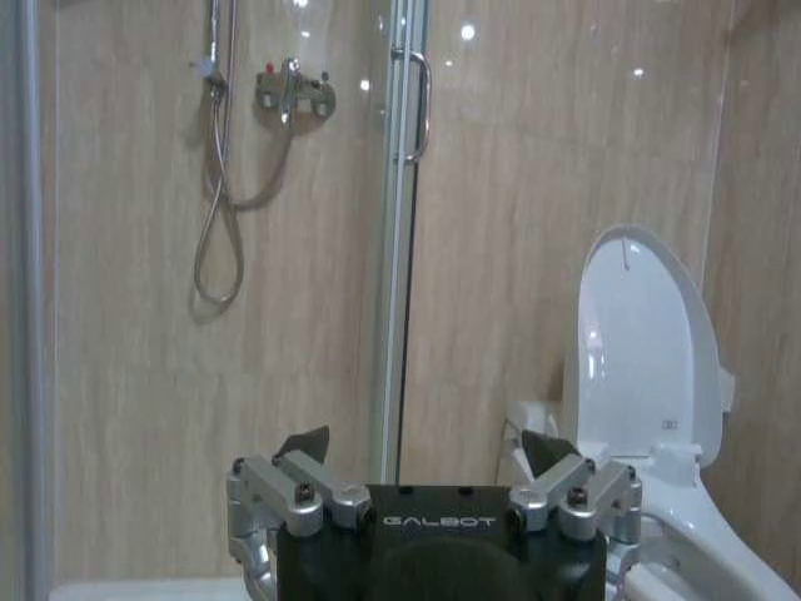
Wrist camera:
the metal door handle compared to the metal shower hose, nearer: metal door handle
